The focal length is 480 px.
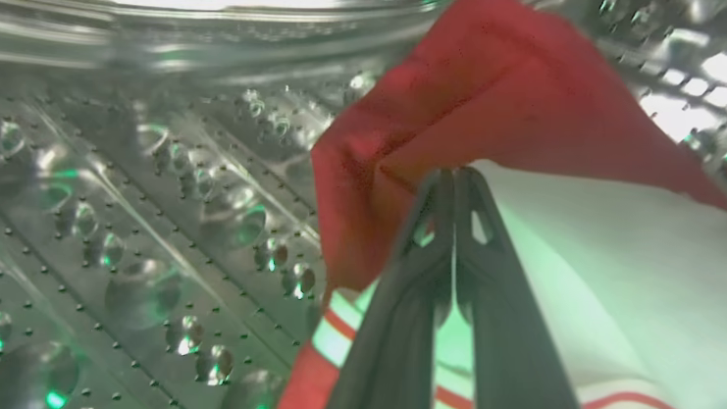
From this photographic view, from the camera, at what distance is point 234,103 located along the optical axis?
0.241 metres

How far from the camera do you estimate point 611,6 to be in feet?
0.713

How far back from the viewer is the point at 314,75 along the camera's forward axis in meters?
0.246

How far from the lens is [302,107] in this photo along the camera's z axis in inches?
9.41

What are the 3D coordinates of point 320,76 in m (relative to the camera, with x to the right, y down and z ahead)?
(-0.022, -0.064, 0.245)

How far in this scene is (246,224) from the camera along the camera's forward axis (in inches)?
8.75

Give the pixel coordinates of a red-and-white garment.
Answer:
(513, 78)

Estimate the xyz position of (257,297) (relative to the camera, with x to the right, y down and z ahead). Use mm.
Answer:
(-42, 37, 213)

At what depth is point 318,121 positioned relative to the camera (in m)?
0.237

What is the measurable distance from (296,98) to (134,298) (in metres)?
0.107

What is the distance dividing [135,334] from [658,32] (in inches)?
10.21

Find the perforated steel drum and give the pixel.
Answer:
(82,225)

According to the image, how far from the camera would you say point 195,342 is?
0.208 meters

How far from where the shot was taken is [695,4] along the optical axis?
19.2 centimetres
